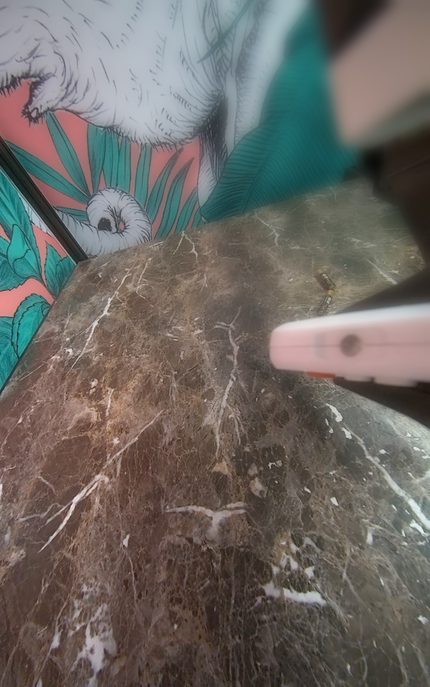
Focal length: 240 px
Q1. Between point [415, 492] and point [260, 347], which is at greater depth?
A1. point [260, 347]

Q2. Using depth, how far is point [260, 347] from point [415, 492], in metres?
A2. 0.197

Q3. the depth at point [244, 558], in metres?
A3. 0.192

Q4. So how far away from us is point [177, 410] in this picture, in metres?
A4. 0.293

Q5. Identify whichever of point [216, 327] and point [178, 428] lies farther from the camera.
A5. point [216, 327]

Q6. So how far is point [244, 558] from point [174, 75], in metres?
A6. 0.777

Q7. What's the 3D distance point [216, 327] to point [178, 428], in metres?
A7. 0.160

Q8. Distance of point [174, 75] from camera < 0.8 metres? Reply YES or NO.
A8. YES

